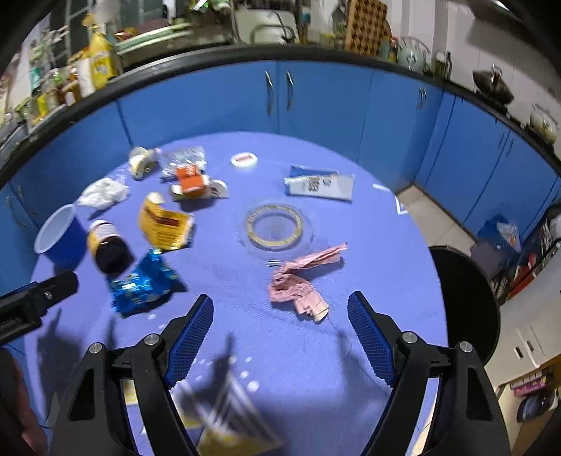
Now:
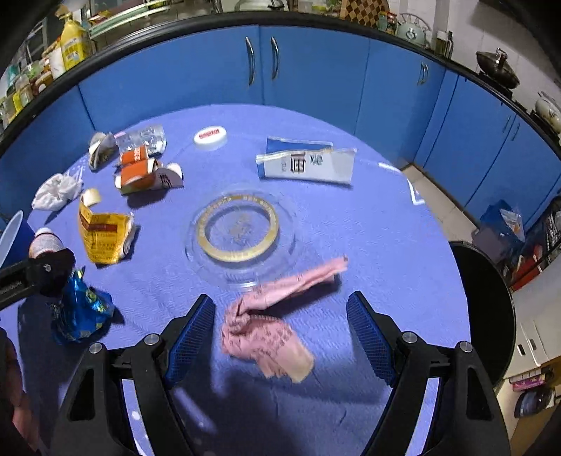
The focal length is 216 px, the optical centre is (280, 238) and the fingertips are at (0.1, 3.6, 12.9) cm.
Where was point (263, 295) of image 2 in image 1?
[297, 261]
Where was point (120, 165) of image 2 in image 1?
[165, 177]
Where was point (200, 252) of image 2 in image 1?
[249, 241]
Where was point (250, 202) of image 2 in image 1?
[282, 210]
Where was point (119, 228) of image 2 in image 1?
[180, 224]
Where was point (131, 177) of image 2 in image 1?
[188, 187]
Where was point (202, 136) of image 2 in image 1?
[238, 160]
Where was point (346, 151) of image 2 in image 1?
[348, 176]
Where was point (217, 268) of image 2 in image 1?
[262, 251]
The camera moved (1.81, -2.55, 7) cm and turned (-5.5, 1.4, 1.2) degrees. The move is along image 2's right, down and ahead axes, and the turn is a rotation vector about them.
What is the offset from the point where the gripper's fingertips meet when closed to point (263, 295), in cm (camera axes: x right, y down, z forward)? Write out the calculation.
In image 1: (297, 261)
Lens distortion: small
Without the rotation = (297, 261) rotated by (5.5, -1.4, -1.2) degrees = (292, 240)
Disparity in y = 240 − 295 = -55 px
Pixels from centre = 240 − 238 = 2 px
Depth = (focal length × move down − pixels from centre × move ahead) ÷ disparity = (216 × (-2.55) − 2 × 7) ÷ (-55) = (-550.8 − 14) ÷ (-55) = -564.8 ÷ (-55) = 10.3 cm
Right of the camera = (x − centre x) × depth ÷ focal length = (263 − 280) × 10.3 ÷ 216 = -0.8 cm
Down from the camera = (y − centre y) × depth ÷ focal length = (295 − 238) × 10.3 ÷ 216 = 2.7 cm
Offset = (right, down, depth) − fingertips = (-0.8, 2.7, 10.3) − (0.1, 3.6, 12.9) = (-0.9, -0.9, -2.6) cm
Is that point where the fingertips would close? maybe
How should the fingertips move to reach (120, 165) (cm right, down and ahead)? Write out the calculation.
In image 1: (165, 177)
Lens distortion: too large to triangulate
Depth ≈ 21.1 cm
Right of the camera ≈ -20.8 cm
Down from the camera ≈ -9.4 cm
Offset = (right, down, depth) − fingertips = (-20.8, -9.4, 21.1) − (0.1, 3.6, 12.9) = (-20.9, -13.0, 8.2) cm
Is that point where the fingertips would close? no
